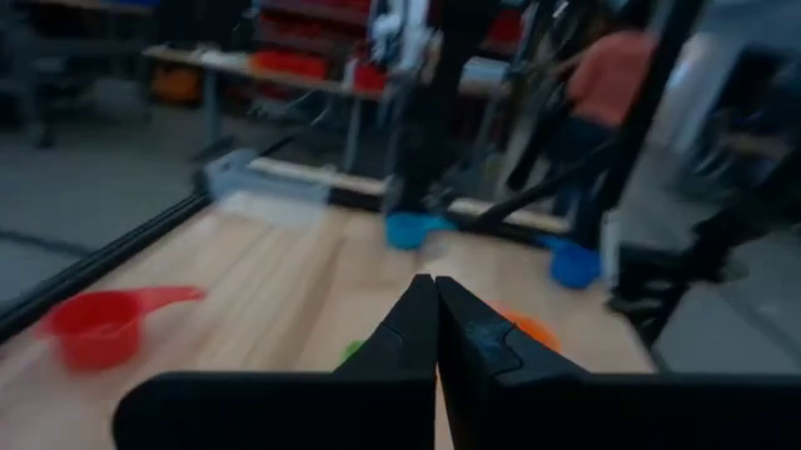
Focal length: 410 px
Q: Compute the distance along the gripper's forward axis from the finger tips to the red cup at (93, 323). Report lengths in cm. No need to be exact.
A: 25 cm
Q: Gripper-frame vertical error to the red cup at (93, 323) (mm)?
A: down 174 mm
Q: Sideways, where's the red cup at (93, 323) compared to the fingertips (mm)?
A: left 327 mm
